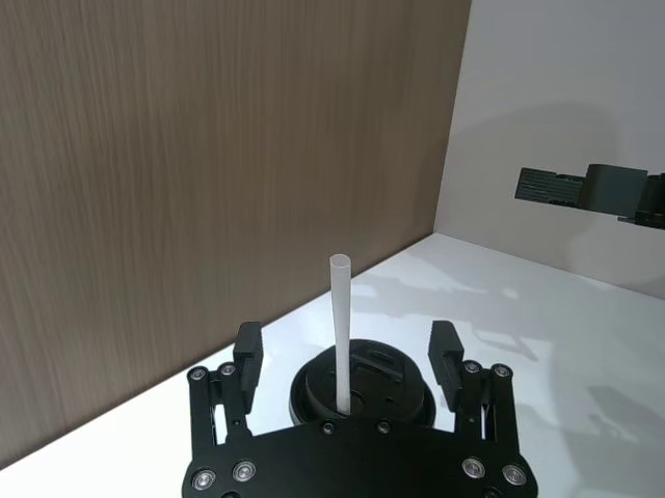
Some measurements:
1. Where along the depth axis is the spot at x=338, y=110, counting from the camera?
I'd estimate 18.4 inches.
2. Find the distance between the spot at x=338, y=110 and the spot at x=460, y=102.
~13.6 inches
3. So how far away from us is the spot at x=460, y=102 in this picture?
28.2 inches.
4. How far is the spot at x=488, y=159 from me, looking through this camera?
It's roughly 28.2 inches from the lens.
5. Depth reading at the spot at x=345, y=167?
I'd estimate 20.3 inches.
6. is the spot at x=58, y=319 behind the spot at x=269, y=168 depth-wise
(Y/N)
N
